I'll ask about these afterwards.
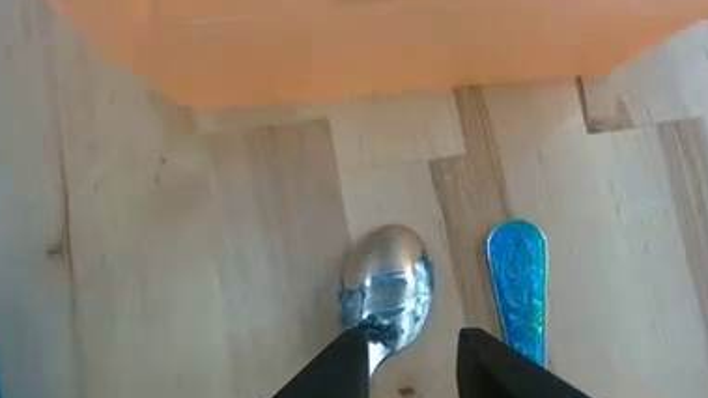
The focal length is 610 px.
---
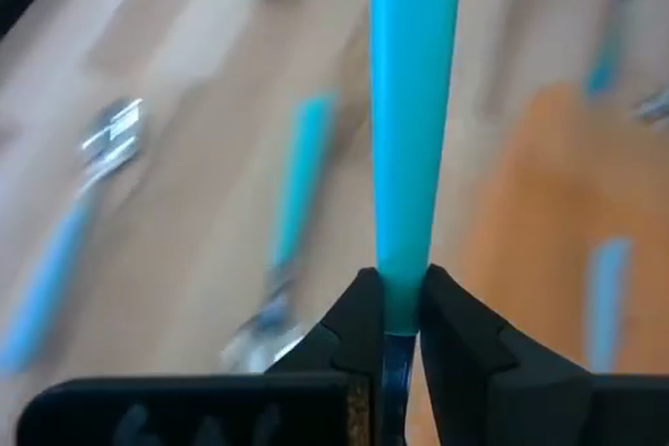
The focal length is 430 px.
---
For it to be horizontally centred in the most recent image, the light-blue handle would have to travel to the right.
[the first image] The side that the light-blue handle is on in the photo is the right.
